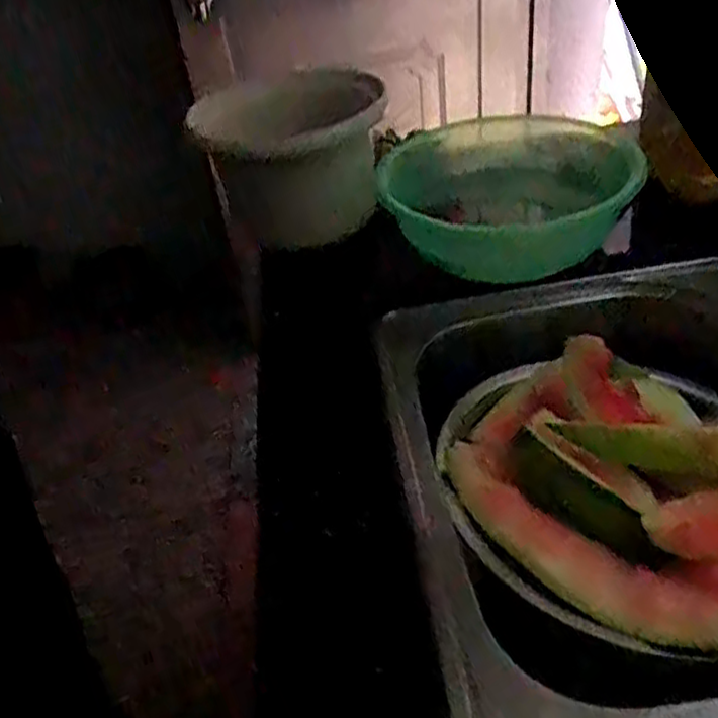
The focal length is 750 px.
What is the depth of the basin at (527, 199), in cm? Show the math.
Edge pixels: (375, 181), (646, 181)
Physical size ≈ 32.8 cm
Size in the image = 646 − 375 = 271 px
Distance = focal length × physical size / size in the image = 750 × 32.8 / 271 = 90.8 cm
